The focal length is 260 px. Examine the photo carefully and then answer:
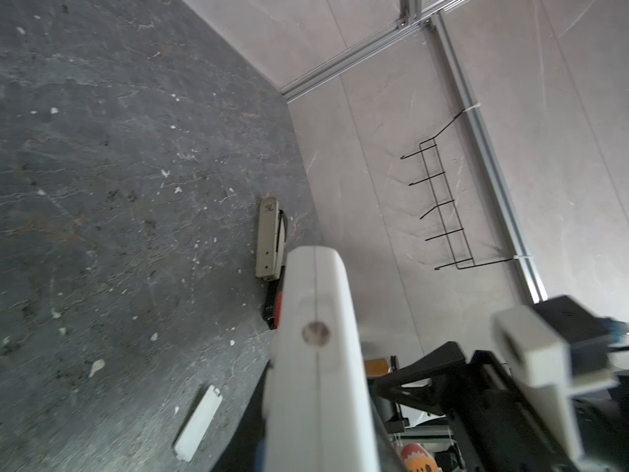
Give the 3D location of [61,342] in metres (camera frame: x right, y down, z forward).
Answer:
(-0.195, 0.076, 0.203)

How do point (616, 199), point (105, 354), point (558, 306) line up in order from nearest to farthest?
1. point (558, 306)
2. point (105, 354)
3. point (616, 199)

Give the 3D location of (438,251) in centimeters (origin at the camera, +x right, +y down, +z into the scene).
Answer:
(34.3, 3.7, 74.0)

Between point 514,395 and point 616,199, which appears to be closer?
point 514,395

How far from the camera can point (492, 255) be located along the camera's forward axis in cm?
69.2

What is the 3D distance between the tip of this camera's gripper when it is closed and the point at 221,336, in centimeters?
28.7

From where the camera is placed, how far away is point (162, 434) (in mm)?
254

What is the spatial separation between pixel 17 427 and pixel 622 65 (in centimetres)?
107.9

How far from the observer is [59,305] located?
0.681 feet

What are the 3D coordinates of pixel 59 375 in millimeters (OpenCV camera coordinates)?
(-190, 97, 199)

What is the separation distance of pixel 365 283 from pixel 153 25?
2.404ft

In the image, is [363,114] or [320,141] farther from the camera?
[320,141]

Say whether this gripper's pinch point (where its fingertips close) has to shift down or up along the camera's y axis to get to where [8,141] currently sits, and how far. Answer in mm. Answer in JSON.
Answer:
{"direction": "up", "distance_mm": 116}

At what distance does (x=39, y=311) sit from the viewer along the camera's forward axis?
196mm

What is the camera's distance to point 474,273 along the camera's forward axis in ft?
2.327

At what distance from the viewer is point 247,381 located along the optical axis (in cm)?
36.8

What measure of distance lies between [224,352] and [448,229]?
25.01 inches

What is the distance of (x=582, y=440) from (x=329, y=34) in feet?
2.716

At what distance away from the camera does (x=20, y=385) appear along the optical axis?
180 millimetres

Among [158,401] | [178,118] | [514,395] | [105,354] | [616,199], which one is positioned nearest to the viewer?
[514,395]

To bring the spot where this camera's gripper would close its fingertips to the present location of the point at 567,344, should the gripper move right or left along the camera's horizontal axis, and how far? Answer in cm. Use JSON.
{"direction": "right", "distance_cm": 13.0}

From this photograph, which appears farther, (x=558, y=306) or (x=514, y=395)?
(x=514, y=395)

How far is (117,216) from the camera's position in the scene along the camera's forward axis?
0.263 meters

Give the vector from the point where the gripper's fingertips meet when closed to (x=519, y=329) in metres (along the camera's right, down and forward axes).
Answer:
(0.119, 0.003, 0.059)

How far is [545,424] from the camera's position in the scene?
178mm

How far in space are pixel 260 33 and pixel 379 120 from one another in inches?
15.34

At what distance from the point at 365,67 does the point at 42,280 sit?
33.95 inches
